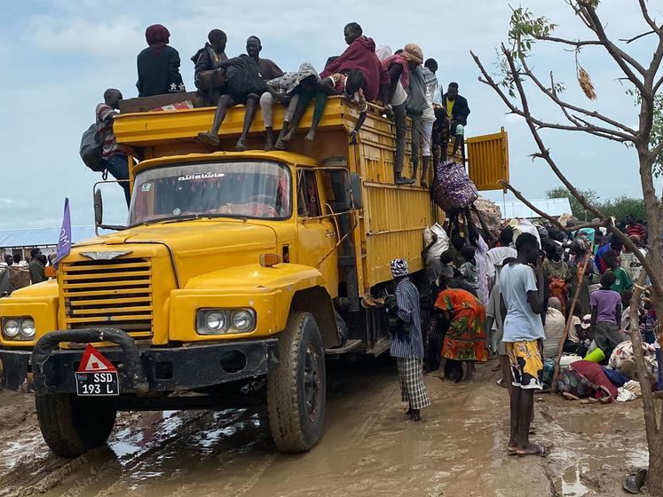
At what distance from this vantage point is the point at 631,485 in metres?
5.41

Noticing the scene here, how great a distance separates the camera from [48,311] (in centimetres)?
637

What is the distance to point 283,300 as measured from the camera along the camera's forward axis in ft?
20.8

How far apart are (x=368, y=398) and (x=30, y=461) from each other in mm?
3240

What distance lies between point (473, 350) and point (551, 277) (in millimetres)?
2439

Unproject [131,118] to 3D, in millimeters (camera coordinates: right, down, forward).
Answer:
(-1879, -1231, 8513)

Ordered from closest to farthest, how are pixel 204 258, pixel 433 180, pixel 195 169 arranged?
1. pixel 204 258
2. pixel 195 169
3. pixel 433 180

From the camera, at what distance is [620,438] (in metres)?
6.97

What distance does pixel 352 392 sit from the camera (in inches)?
371

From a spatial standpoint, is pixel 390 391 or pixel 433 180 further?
pixel 433 180

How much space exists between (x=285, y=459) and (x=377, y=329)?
2.82 meters

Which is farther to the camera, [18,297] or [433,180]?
[433,180]

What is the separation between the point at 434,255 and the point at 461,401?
124 inches

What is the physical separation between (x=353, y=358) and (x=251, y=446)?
3.87 m

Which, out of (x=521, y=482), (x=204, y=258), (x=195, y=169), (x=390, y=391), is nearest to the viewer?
(x=521, y=482)

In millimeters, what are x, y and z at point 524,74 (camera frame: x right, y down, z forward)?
(1053, -955, 4745)

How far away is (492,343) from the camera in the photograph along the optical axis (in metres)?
9.75

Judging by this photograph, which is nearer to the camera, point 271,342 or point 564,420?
point 271,342

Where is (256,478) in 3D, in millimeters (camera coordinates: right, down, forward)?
(-519, 1621, 6256)

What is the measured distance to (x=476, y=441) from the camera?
6.82 meters

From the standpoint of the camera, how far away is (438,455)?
21.2 ft

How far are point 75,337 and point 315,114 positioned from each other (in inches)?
128

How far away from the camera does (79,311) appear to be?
620 centimetres
